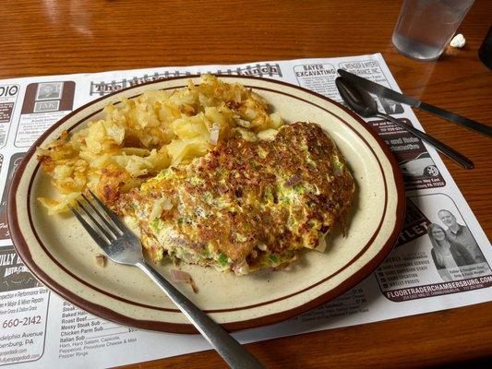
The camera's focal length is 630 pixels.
### Which lies at the greater depth: the point at <186, 43> or the omelet?
[A] the omelet [B] the point at <186, 43>
[B]

### The plate with red rim — depth?
[A] 20.9 centimeters [B] 69.1 centimeters [C] 31.1 centimeters [D] 46.4 centimeters
[D]

### Determine whether the point at <422, 256> is located at a distance greater than 110 centimeters from the camera.
[A] No [B] Yes
[A]

### Tell me how far it is between the plate with red rim near <215, 289> and the point at <422, 256>.
[A] 17.1 centimeters [B] 7.9 centimeters
[A]

### How far is the point at <374, 259> from where the picture was taken?
[A] 76.0 centimeters [B] 46.7 centimeters
[B]

### Please report the distance between the lens and the point at <19, 188>.
[A] 48.9 centimeters [B] 77.0 centimeters [C] 121.1 centimeters
[A]

